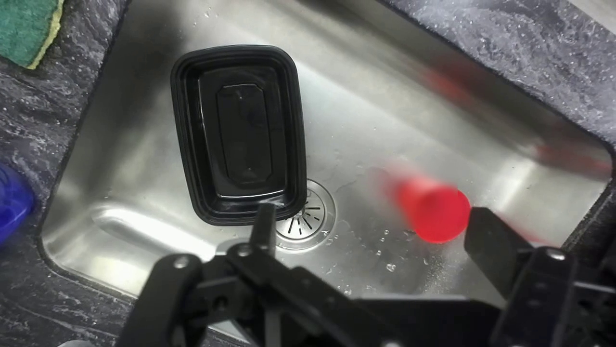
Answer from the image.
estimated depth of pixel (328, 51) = 0.45 m
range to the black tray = 0.48 m
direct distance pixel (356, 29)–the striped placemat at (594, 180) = can't see any striped placemat
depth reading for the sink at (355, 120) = 0.49 m
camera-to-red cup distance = 0.45 m
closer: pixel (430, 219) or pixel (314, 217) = pixel (430, 219)
